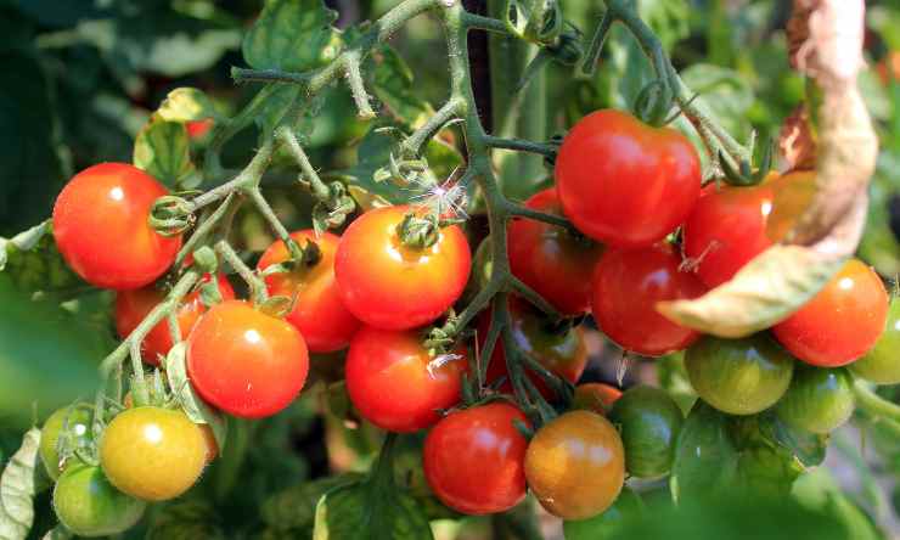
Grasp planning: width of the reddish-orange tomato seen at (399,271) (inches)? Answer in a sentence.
It's about 1.2 inches across.

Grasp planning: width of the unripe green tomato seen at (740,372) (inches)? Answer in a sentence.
It's about 1.0 inches across.

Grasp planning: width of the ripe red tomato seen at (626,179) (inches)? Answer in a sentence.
It's about 1.3 inches across.

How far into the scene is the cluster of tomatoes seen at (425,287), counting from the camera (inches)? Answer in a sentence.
I'd estimate 14.0 inches.

